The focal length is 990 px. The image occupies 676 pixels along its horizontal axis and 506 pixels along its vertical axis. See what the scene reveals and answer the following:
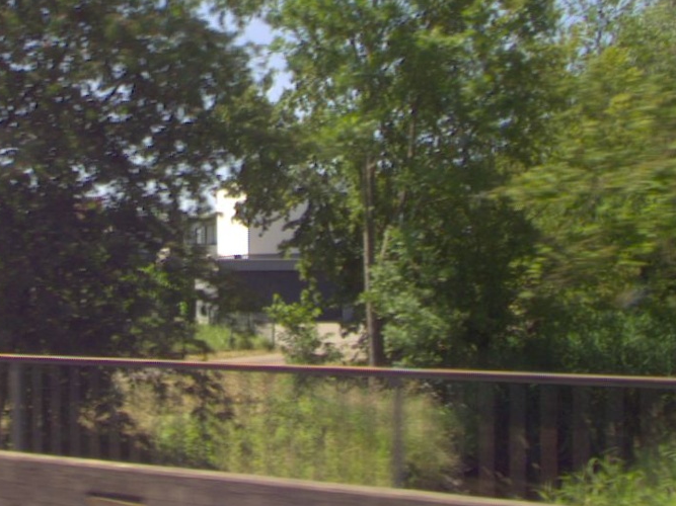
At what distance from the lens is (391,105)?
2629cm

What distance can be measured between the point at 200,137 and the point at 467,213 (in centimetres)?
1352

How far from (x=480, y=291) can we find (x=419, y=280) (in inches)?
64.8

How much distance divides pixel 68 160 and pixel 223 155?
190cm

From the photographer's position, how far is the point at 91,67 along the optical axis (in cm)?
931

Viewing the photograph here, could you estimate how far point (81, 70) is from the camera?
10458 mm

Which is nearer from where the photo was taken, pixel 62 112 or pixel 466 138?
pixel 62 112

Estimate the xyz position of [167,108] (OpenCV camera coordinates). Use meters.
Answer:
(-1.89, -1.56, 11.07)

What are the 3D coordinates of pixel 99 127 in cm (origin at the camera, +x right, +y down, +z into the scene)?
(-253, -132, 1054)

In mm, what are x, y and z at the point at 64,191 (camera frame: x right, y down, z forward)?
(-2988, -670, 10698)

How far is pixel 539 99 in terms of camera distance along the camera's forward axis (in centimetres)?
2552

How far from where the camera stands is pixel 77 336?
37.8 ft

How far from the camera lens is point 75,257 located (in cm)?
1019

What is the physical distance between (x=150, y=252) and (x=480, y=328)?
13563 millimetres

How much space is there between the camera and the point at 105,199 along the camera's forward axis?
34.1ft

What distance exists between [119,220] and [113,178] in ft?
1.45

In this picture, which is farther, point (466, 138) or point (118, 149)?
point (466, 138)

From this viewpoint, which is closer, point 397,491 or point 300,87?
point 397,491

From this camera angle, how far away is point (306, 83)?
87.4 feet

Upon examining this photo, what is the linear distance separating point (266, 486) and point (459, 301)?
9559 mm

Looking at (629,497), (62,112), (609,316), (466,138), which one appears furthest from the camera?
(609,316)

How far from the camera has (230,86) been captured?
1165cm

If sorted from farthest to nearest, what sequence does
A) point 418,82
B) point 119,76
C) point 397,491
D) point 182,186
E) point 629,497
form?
point 418,82 → point 397,491 → point 629,497 → point 182,186 → point 119,76
